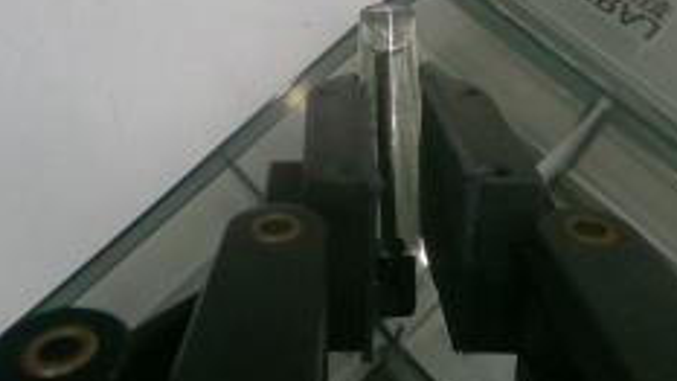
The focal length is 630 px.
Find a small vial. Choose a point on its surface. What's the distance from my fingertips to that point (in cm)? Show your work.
Where the fingertips would meet: at (382, 146), depth ≈ 11.2 cm
Small vial: at (387, 21), depth ≈ 9.4 cm
Forward = object depth − fingertip depth = 9.4 − 11.2 = -1.8 cm
Right of the fingertips ≈ -0.1 cm
Down from the fingertips ≈ -2.0 cm
Straight-line distance = √(forward² + right² + down²) = √((-1.8)² + (-0.1)² + (-2.0)²) = 2.7 cm
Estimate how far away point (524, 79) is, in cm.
17.3
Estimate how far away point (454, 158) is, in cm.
8.0
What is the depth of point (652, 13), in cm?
17.3
